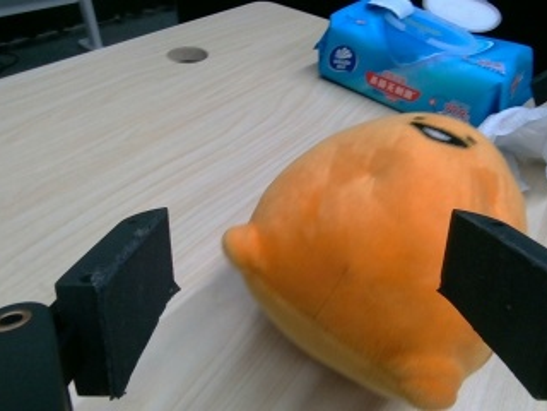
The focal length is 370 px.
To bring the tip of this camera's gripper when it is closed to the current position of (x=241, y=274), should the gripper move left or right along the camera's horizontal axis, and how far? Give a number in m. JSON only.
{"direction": "left", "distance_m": 0.024}

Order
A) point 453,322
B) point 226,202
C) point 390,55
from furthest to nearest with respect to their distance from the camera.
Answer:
1. point 390,55
2. point 226,202
3. point 453,322

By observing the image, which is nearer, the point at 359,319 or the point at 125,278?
the point at 125,278

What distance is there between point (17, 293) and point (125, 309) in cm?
18.7

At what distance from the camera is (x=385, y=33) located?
0.370 metres

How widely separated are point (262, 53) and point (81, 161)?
27.1 cm

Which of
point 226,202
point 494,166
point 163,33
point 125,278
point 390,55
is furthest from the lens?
point 163,33

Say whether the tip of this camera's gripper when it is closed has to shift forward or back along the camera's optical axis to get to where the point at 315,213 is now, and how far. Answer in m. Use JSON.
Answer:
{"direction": "forward", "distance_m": 0.038}

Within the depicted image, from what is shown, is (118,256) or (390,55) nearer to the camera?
(118,256)

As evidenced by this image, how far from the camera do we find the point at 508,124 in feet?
1.008

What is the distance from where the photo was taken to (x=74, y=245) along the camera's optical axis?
0.241m

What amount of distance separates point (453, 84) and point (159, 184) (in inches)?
10.83

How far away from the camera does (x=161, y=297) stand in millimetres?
91

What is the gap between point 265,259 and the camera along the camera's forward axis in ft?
0.516

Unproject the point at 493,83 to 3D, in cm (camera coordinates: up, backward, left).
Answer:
(10.7, -32.1, -19.2)

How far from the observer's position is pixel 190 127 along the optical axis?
1.129 feet

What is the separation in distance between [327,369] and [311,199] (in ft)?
0.319

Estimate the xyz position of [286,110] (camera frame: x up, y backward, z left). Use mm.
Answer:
(96, -377, -13)

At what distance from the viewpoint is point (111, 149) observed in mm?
313

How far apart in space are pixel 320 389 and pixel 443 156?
5.02 inches

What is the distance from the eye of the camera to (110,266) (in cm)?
6.9

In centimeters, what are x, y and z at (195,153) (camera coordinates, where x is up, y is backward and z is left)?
(4.4, -31.7, 6.6)

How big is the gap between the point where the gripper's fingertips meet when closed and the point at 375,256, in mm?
38

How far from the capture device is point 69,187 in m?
0.278

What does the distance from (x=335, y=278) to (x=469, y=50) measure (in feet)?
1.059

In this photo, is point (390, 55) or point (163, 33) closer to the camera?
point (390, 55)

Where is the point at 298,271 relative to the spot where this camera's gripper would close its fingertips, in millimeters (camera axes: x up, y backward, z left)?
(-19, -35, 0)
